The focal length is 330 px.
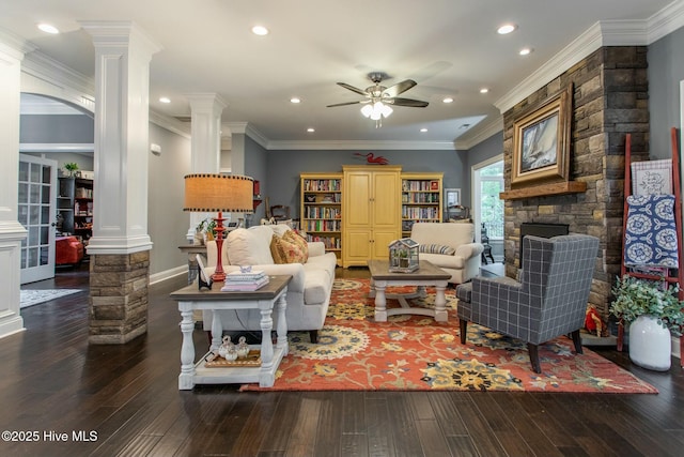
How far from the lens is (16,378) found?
212cm

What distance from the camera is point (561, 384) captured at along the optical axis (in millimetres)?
2027

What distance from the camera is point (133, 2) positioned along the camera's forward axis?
254 cm

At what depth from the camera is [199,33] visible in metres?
2.97

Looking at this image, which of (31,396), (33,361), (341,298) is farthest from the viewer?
(341,298)

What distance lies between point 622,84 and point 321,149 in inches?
207

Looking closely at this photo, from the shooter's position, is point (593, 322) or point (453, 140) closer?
point (593, 322)

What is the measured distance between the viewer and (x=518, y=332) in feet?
7.36

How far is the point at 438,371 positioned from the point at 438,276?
1.14m

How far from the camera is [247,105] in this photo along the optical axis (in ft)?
15.9

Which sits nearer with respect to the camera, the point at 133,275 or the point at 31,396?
the point at 31,396

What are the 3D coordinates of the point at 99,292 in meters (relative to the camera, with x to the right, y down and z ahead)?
(-2.03, 0.54, 2.78)

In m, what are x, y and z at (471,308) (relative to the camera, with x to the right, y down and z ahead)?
(1.00, 0.62, 2.55)

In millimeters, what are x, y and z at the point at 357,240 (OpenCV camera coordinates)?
(319, 242, 6828)

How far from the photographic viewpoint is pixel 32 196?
5.45 m

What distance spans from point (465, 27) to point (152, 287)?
5.00m

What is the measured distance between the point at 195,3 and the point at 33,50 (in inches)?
78.7

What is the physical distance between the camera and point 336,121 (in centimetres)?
563

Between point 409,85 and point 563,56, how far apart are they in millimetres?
1521

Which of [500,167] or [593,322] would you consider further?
[500,167]

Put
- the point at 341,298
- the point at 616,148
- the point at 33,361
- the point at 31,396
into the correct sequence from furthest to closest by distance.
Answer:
the point at 341,298
the point at 616,148
the point at 33,361
the point at 31,396

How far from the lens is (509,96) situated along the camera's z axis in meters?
4.39

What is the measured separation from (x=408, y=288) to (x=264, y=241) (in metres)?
2.30
